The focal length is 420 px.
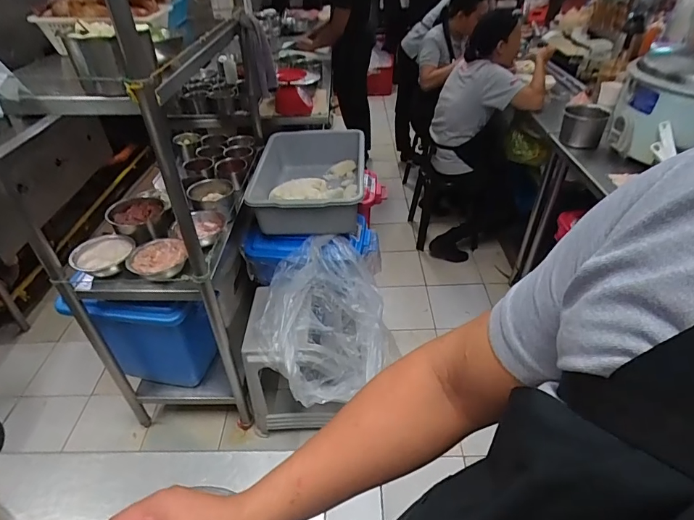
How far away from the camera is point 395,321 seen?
198.6 cm

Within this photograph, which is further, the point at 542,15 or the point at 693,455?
the point at 542,15

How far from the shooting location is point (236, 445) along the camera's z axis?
1.61 metres

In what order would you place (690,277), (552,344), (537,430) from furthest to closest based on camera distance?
(552,344), (537,430), (690,277)

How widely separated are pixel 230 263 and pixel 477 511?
1526 mm

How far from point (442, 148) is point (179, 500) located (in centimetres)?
194.2

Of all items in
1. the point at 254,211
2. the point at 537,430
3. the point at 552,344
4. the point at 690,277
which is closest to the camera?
the point at 690,277

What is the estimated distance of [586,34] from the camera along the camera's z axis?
6.624ft

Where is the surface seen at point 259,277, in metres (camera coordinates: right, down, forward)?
(-0.351, 0.068, 1.671)

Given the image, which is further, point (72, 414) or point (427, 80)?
point (427, 80)

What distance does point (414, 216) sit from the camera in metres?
2.58

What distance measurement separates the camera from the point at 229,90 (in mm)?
1947

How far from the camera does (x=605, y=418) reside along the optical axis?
206mm

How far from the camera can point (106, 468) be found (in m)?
0.68

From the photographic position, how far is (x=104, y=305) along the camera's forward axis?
1263mm

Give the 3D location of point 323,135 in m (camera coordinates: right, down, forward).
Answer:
(-0.105, -0.546, 1.833)

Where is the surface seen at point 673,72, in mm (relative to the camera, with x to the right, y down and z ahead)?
(908, -524, 1160)

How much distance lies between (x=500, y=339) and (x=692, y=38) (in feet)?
6.10

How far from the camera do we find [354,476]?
0.42 m

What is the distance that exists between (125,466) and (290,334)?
2.379 feet

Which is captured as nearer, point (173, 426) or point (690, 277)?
point (690, 277)

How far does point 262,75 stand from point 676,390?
172.0cm

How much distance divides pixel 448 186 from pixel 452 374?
1976 mm
